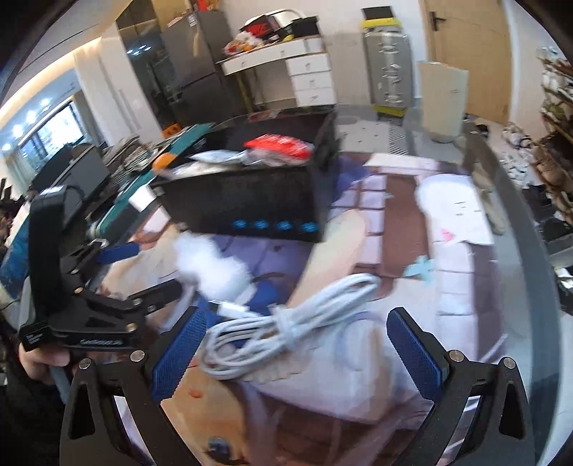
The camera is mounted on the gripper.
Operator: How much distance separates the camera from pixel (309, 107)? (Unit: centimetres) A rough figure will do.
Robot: 170 cm
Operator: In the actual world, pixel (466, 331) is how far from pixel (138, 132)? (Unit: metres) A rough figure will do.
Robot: 3.87 m
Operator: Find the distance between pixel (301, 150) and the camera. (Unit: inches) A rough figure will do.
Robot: 7 in
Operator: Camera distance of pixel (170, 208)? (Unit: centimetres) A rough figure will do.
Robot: 20 cm
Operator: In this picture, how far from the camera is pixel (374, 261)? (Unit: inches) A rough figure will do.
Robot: 6 in
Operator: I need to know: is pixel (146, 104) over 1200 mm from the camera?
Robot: Yes
